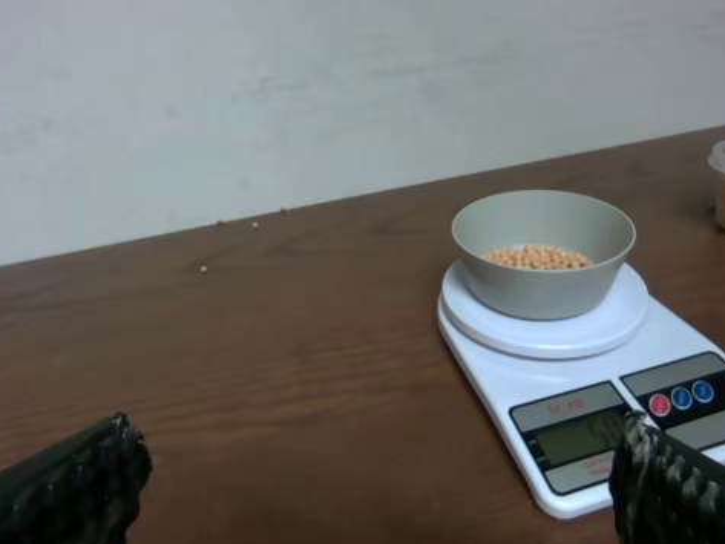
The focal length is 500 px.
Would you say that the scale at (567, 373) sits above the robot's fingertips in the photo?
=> Yes.
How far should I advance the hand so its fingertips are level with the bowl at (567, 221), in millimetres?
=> Still 286 millimetres.
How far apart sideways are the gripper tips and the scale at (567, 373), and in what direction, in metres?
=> Best guess: 0.113 metres right.
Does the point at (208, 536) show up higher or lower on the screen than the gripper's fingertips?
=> The point at (208, 536) is lower in the picture.
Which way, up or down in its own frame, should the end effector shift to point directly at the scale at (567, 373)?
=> You'd move down.
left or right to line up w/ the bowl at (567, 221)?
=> Going by the photo, right.
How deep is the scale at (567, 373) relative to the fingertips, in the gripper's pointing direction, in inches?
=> I'd say 6.9 inches.
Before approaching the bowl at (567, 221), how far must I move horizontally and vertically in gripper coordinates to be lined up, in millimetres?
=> Move 140 millimetres right and 56 millimetres down.
